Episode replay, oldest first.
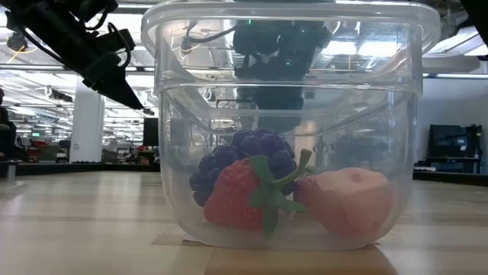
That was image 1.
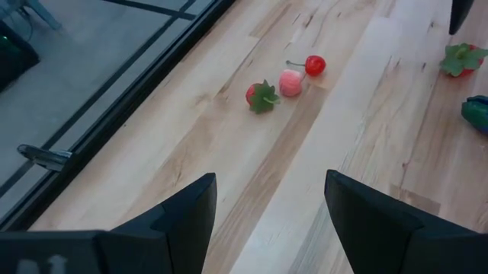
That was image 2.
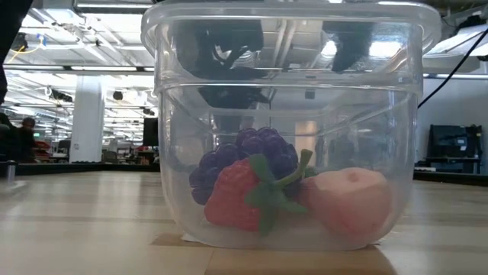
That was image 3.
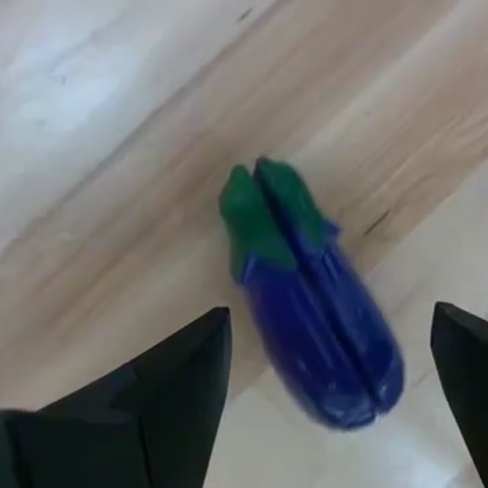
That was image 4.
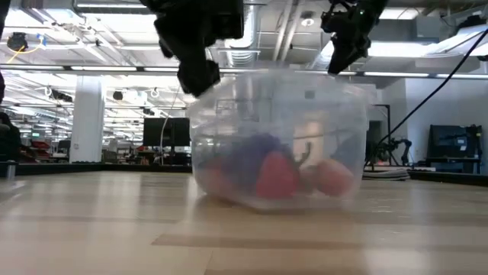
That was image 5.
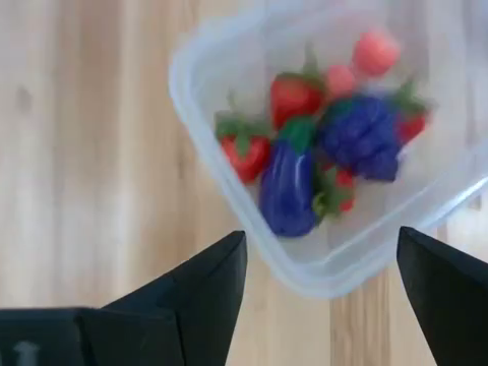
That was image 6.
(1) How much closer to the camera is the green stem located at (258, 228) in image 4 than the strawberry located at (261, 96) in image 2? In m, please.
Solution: 0.174 meters
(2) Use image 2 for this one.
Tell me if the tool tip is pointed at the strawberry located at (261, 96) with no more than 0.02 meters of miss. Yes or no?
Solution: yes
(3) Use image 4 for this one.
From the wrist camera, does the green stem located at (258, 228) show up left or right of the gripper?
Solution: left
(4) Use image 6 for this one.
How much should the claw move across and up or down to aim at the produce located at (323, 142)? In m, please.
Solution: right: 0.010 meters; up: 0.013 meters
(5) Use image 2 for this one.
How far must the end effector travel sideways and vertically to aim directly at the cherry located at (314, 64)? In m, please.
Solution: right: 0.071 meters; up: 0.039 meters
